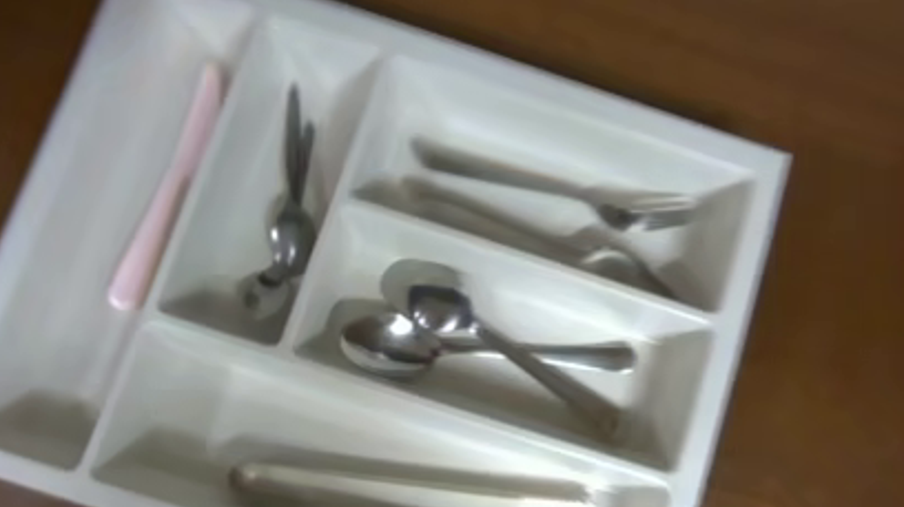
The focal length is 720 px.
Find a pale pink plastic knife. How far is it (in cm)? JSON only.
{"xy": [131, 277], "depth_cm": 46.7}
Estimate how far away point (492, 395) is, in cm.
47.5
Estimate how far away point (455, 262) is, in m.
0.471
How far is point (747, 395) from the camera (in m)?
0.490
